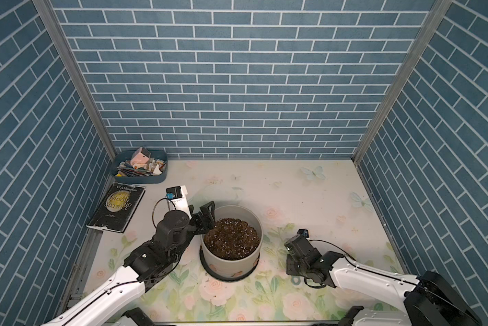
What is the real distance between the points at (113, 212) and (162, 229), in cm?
59.4
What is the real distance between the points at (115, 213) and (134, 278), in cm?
57.9
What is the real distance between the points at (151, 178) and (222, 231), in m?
0.445
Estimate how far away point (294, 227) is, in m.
1.008
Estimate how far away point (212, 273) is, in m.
0.851
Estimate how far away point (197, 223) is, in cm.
66.1
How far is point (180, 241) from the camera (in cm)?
56.5
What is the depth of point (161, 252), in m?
0.565
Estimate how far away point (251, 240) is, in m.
0.848
